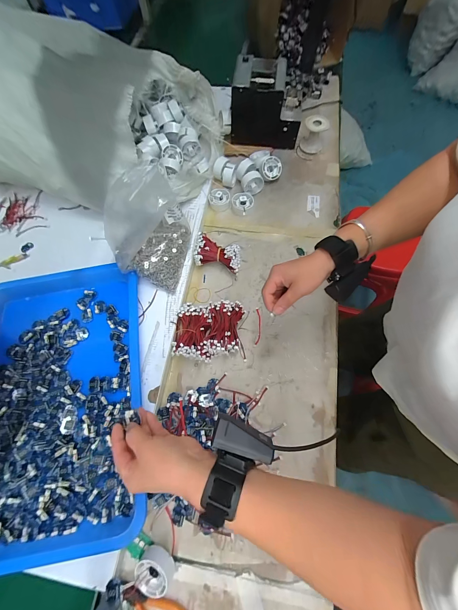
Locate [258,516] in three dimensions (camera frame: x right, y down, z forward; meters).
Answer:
(0.027, 0.199, 0.232)

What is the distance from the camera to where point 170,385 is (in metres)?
0.488

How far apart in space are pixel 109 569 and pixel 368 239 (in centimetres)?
61.6

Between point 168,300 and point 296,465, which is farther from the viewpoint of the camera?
point 168,300

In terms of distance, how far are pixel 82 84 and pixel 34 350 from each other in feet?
1.680

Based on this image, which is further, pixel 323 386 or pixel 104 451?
pixel 323 386

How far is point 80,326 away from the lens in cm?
51.0

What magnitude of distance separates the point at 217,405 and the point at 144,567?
247 millimetres

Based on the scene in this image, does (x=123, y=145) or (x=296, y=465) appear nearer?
(x=296, y=465)

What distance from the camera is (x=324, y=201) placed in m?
0.634

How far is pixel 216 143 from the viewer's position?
0.665 meters

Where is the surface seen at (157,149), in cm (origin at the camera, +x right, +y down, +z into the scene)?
(-19.0, -41.2, 65.4)

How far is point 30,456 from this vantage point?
1.348 feet

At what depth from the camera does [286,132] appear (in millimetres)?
663

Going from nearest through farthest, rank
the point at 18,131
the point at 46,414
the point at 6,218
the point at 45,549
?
the point at 45,549, the point at 46,414, the point at 18,131, the point at 6,218

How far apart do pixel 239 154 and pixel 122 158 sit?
34.4 centimetres

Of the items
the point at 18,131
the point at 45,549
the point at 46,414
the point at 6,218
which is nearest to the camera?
the point at 45,549

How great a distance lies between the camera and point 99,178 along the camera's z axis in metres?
0.530

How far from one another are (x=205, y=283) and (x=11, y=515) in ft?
1.649

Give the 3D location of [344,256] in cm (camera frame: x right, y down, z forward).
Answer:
(16.2, -6.7, 34.4)

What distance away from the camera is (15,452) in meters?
0.408

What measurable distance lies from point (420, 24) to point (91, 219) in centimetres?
256.9

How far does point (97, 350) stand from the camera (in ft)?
1.597
